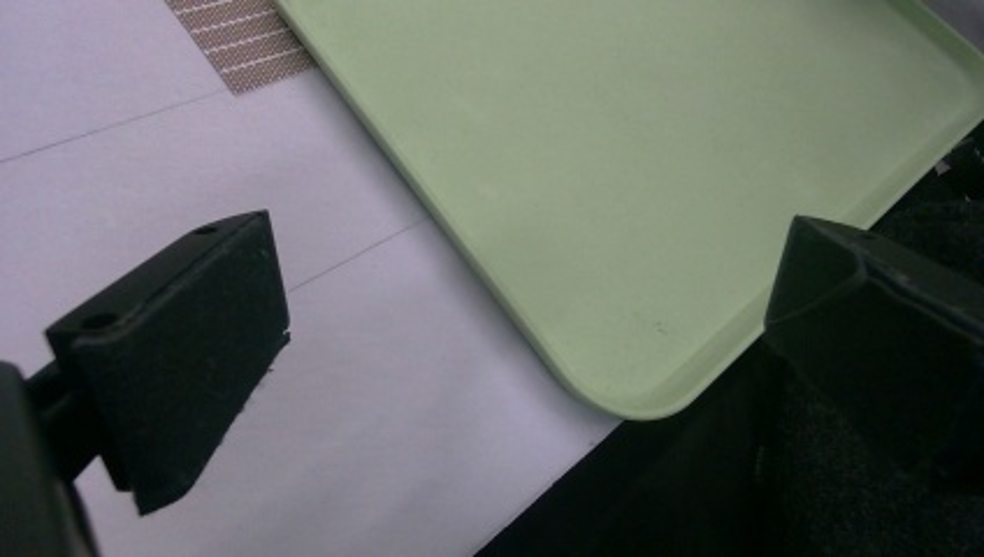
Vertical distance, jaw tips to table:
0.082 m.
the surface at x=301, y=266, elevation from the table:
0.000 m.
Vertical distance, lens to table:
0.173 m.
